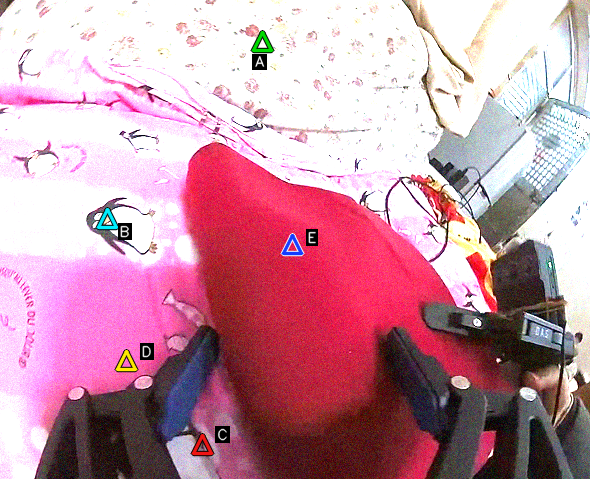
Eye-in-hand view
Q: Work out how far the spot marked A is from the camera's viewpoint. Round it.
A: Close to 32 cm.
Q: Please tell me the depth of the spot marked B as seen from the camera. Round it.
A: Roughly 13 cm from the viewpoint.
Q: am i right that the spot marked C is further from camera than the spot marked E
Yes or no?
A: no
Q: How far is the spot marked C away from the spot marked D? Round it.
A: The distance is about 5 cm.
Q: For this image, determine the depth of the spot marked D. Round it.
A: 8 cm.
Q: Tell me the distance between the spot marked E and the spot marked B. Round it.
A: 11 cm or so.
